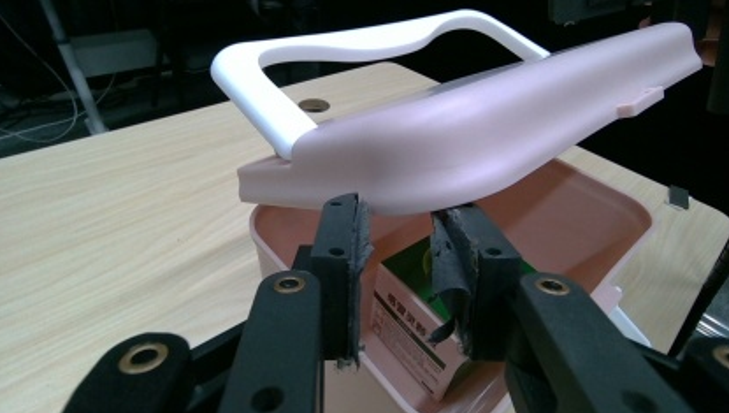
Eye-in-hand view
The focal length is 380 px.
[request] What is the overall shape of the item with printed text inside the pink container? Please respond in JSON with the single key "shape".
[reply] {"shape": "rectangular box"}
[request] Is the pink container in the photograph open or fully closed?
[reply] The pink container is open.
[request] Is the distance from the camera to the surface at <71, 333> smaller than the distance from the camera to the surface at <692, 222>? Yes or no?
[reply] yes
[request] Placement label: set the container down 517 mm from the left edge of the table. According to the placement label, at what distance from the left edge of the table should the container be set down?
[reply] The label states that the container should be set down 517 mm from the left edge of the table.
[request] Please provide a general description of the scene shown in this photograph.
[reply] Two black gripper fingers extend into view in front of a pink plastic container that stands on a light wood-grain table. The container's pink lid, fitted with a white handle, is tilted above it, and a box with green and white surfaces and printed text can be seen inside. The background is mostly dark, with a pale pole and some cables visible on the left.
